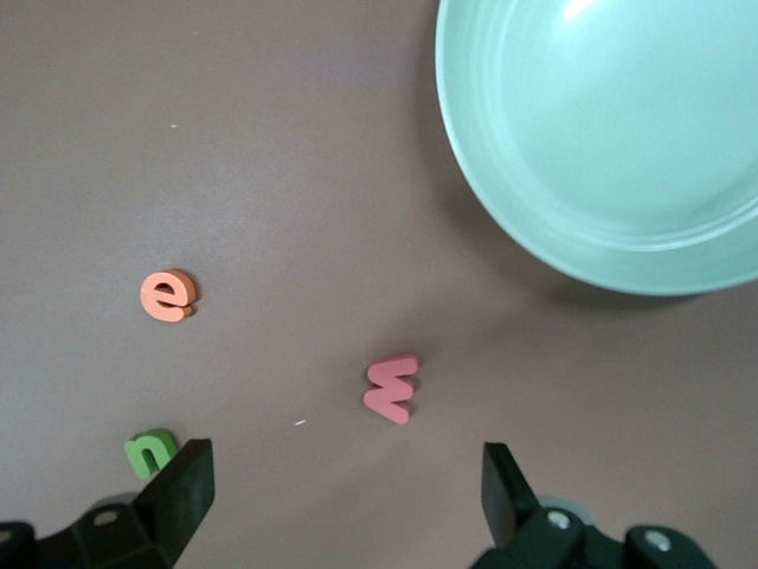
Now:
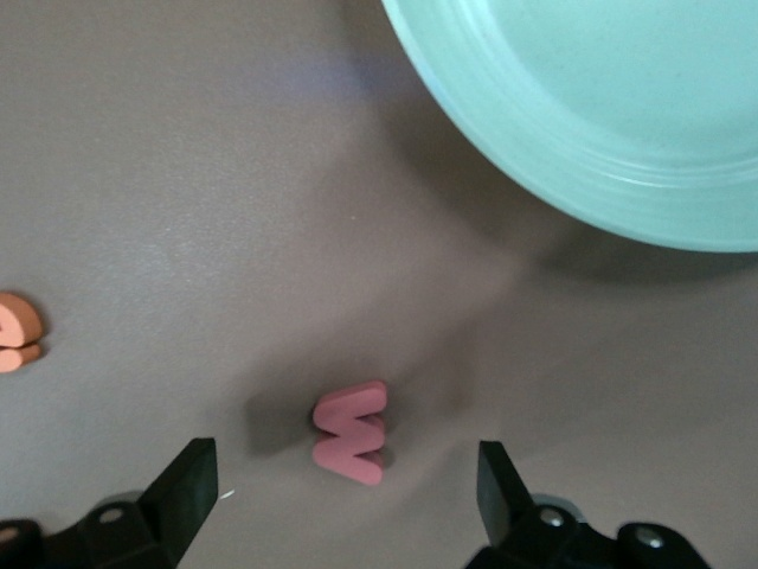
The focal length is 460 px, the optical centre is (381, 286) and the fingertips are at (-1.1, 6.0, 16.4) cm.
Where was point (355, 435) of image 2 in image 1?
[394, 388]
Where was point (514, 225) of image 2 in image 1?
[519, 263]
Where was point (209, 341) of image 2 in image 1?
[303, 317]
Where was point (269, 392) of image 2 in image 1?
[340, 354]
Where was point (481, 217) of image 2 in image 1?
[495, 255]
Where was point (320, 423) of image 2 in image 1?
[371, 378]
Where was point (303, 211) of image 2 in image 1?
[376, 238]
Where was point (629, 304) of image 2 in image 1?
[596, 323]
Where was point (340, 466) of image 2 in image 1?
[381, 408]
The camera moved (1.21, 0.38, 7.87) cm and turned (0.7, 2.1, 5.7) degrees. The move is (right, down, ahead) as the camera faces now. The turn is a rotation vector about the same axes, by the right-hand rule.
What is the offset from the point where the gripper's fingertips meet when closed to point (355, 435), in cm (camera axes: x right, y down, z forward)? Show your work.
In image 1: (394, 388)
Lens distortion: small
With the camera's turn undone = (394, 388) rotated by (-0.7, -2.1, -5.7) degrees = (388, 393)
Parallax in y = 393 − 435 = -42 px
Pixels from centre = 393 − 286 = 107 px
Depth = (focal length × move down − pixels from centre × move ahead) / parallax = (460 × 0.38 − 107 × 7.87) / (-42) = (174.8 − 842.09) / (-42) = -667.29 / (-42) = 15.9 cm
Right of the camera = (x − centre x) × depth / focal length = (355 − 381) × 15.9 / 460 = -0.9 cm
Down from the camera = (y − centre y) × depth / focal length = (435 − 286) × 15.9 / 460 = 5.2 cm
From the fingertips = (right, down, depth) − fingertips = (-0.9, 5.2, 15.9) − (-1.1, 6.0, 16.4) = (0.2, -0.8, -0.5) cm
Would the fingertips close on that exact spot? yes
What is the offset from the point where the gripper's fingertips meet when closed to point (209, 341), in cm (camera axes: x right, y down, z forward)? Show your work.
In image 1: (303, 317)
Lens distortion: small
With the camera's turn undone = (303, 317) rotated by (-0.7, -2.1, -5.7) degrees = (289, 331)
Parallax in x = 289 − 209 = 80 px
Pixels from centre = 289 − 381 = -92 px
Depth = (focal length × move right − pixels from centre × move ahead) / parallax = (460 × 1.21 − (-92) × 7.87) / 80 = (556.6 − (-724.04)) / 80 = 1280.64 / 80 = 16.0 cm
Right of the camera = (x − centre x) × depth / focal length = (209 − 381) × 16.0 / 460 = -6.0 cm
Down from the camera = (y − centre y) × depth / focal length = (341 − 286) × 16.0 / 460 = 1.9 cm
From the fingertips = (right, down, depth) − fingertips = (-6.0, 1.9, 16.0) − (-1.1, 6.0, 16.4) = (-4.9, -4.1, -0.4) cm
Would the fingertips close on that exact spot? no
